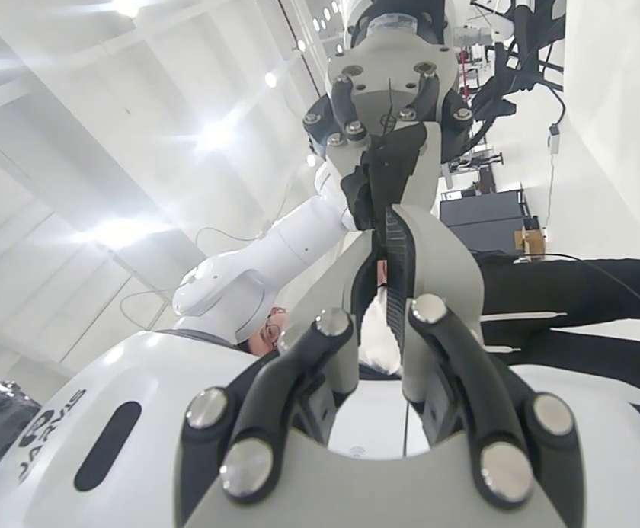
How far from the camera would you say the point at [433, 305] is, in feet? About 0.3 feet.
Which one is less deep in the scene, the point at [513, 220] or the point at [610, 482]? Looks like the point at [610, 482].
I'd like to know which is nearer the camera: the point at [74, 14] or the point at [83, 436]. The point at [83, 436] is nearer the lens.
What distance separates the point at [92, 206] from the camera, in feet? About 15.1 feet.
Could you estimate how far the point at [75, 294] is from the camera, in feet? Maybe 14.9 feet.
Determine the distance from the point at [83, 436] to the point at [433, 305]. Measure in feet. Estimated: 1.3 feet.
